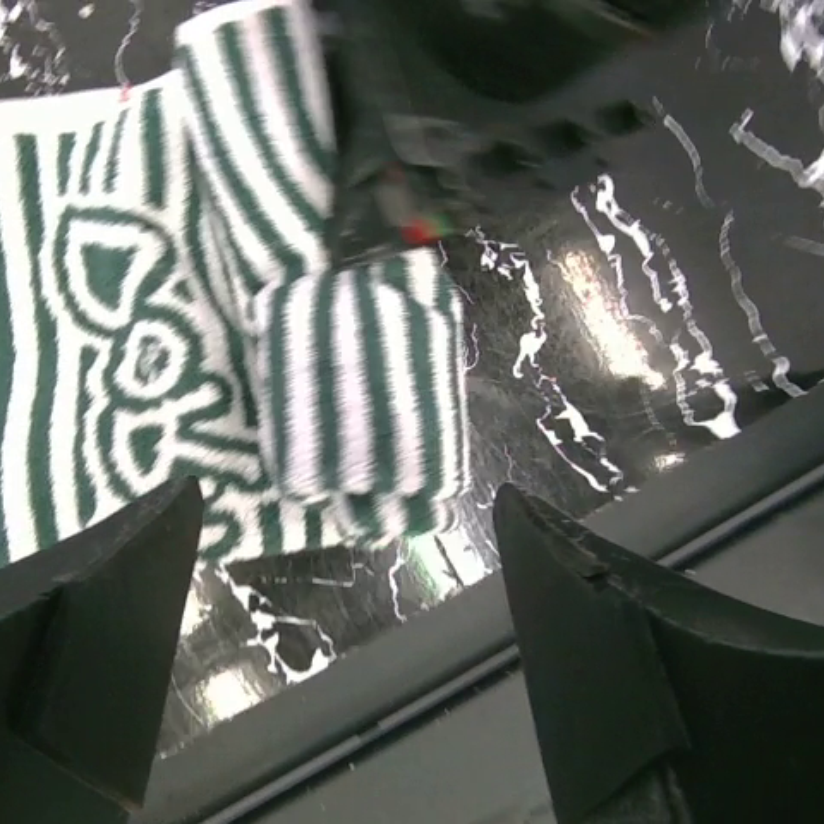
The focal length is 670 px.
Q1. Could you estimate how far the towel at x=110, y=309 is from the fingertips of the gripper, in inches? Leave out the unit.
A1. 5.8

